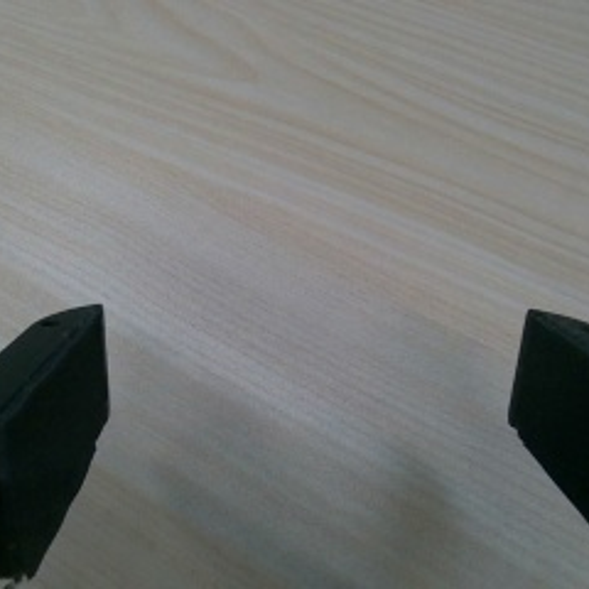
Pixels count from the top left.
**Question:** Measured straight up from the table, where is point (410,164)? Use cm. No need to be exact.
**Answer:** ~0 cm

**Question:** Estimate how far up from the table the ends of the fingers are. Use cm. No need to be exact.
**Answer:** ~2 cm

